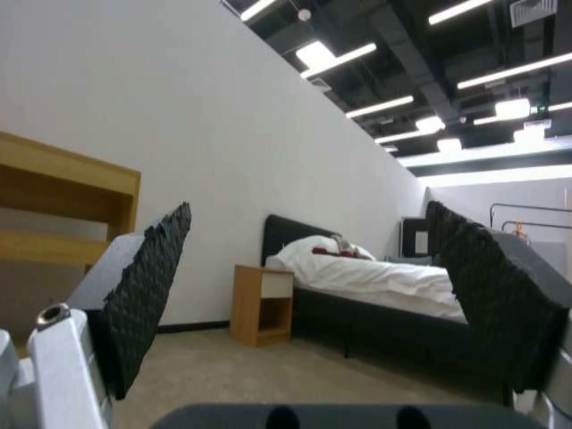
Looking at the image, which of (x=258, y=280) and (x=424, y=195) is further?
(x=424, y=195)

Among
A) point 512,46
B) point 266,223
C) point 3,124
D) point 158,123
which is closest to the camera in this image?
point 3,124

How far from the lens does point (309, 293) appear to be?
2457mm

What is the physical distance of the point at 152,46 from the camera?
2073 millimetres

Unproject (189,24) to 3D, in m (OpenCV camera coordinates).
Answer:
(-0.776, -1.129, 2.278)

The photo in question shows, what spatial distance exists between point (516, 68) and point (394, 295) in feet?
16.112

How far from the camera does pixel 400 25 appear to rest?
4.484 metres

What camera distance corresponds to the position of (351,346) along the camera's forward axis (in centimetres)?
246.1

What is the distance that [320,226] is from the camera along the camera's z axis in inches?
136.87

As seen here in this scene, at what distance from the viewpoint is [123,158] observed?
1.950 m

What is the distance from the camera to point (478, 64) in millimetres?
5376

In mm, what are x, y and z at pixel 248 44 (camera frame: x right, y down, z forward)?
(-364, -1190, 2695)

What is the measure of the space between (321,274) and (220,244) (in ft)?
2.895

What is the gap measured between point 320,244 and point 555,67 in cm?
537.3

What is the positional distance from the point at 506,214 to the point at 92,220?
544.4cm

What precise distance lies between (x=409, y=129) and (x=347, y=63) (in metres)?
2.340

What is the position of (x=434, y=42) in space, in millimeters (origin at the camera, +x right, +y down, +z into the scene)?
(2663, -2327, 5199)

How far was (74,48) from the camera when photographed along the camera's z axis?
1745 millimetres

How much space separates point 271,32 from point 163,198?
13.470 ft

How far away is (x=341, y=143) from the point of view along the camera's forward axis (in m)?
3.777

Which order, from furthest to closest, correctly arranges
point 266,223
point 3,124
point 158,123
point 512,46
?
point 512,46
point 266,223
point 158,123
point 3,124

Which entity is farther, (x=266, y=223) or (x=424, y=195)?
(x=424, y=195)

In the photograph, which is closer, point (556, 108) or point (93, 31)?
point (93, 31)
